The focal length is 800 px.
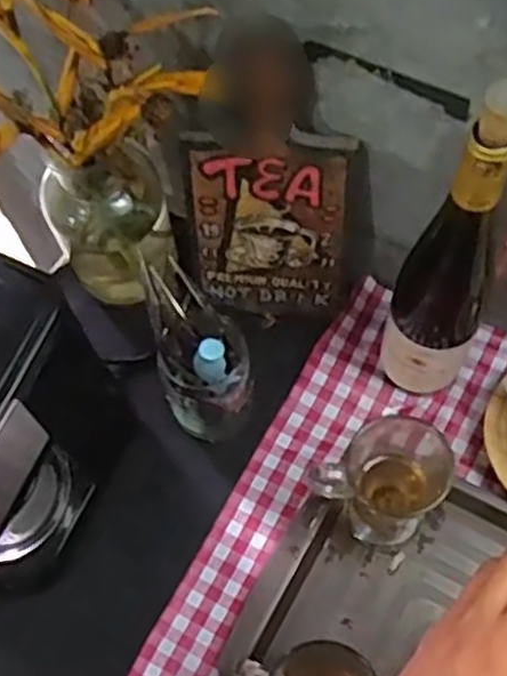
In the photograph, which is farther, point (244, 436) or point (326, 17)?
point (244, 436)

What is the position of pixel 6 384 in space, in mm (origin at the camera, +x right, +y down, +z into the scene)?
(-151, 28, 489)

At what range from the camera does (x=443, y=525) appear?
2.250 ft

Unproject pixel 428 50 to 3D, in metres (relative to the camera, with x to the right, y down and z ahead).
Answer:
(0.111, -0.181, 0.519)

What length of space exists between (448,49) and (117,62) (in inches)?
8.48

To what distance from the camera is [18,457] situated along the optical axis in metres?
0.525

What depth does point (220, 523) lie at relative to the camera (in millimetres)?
689

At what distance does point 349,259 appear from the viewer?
72.6 cm

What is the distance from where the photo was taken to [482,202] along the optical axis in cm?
49.7

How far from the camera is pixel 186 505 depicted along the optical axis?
27.27 inches

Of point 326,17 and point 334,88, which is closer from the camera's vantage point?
point 326,17

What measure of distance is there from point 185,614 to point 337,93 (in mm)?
432

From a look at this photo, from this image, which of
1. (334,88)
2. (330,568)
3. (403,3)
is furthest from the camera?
(330,568)

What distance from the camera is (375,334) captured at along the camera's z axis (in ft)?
2.501

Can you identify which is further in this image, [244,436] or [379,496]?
[244,436]

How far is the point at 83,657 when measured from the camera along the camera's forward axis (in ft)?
2.112

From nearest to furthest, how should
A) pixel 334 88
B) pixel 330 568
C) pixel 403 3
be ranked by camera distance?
pixel 403 3, pixel 334 88, pixel 330 568

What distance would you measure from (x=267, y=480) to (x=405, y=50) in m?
0.369

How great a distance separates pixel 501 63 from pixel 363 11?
93 mm

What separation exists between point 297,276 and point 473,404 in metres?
0.196

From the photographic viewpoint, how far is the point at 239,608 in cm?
65.5

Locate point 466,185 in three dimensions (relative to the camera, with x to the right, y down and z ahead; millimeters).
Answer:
(129, -92, 491)

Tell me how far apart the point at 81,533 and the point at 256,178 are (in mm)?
331
